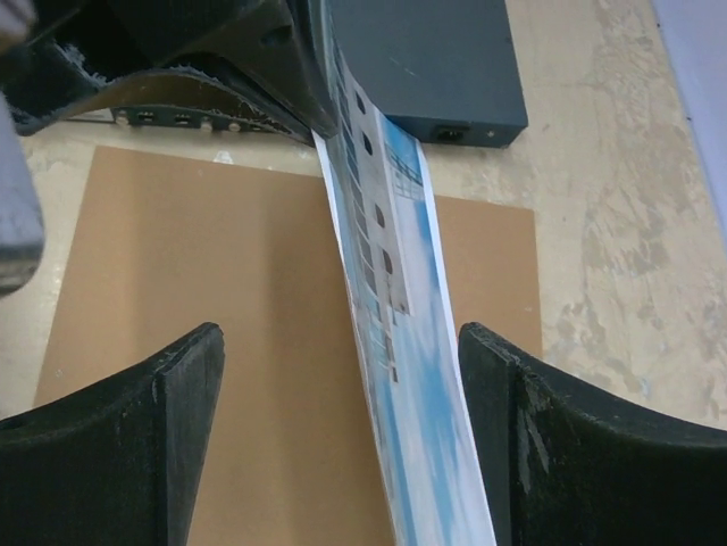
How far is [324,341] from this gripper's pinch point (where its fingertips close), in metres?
0.26

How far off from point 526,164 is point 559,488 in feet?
1.55

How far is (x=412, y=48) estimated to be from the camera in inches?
18.34

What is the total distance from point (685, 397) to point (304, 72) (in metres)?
0.49

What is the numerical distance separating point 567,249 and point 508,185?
85 mm

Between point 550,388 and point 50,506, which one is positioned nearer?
point 50,506

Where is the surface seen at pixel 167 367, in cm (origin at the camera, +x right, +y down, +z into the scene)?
(-4.2, 2.0, 10.3)

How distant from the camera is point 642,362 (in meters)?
0.47

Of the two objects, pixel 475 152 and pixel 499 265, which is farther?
pixel 475 152

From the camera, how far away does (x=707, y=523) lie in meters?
0.05

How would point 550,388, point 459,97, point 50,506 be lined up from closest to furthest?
point 50,506, point 550,388, point 459,97

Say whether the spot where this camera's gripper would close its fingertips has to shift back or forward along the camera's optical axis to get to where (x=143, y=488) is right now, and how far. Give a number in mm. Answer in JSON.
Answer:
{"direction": "back", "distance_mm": 61}

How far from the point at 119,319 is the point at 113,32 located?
32.1 centimetres

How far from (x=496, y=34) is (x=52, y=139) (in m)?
0.42

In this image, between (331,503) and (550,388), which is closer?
(550,388)

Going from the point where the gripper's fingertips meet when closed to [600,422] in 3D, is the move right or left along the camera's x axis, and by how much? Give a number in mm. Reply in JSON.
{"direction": "right", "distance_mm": 42}

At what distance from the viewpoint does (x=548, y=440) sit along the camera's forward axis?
8.6cm

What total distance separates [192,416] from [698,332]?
1.746ft

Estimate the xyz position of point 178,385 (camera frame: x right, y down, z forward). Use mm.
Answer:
(-41, 25, 107)

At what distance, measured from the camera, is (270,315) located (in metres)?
0.40

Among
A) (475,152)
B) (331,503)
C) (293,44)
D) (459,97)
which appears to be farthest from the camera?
(475,152)

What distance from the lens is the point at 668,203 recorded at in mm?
539

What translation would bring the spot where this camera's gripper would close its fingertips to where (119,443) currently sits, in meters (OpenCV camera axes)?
(-0.034, 0.011, -0.070)

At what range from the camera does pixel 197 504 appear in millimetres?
347

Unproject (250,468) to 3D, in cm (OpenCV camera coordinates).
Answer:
(-8.5, 14.5, 36.2)

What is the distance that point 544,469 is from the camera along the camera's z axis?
88 mm

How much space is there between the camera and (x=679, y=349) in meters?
0.48
